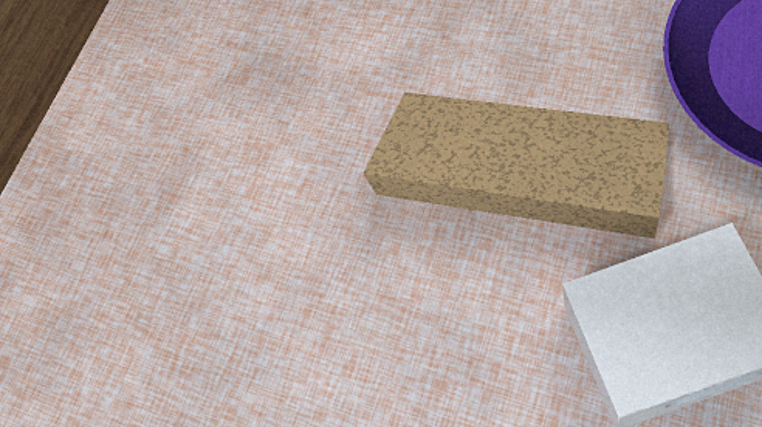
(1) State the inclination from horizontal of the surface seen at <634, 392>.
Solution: 0°
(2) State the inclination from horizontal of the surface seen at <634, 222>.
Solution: 89°
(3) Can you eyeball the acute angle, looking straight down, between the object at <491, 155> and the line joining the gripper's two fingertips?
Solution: 15°
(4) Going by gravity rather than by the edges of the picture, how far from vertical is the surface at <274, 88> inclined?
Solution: 90°
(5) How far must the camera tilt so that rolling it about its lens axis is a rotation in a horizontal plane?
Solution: 25°
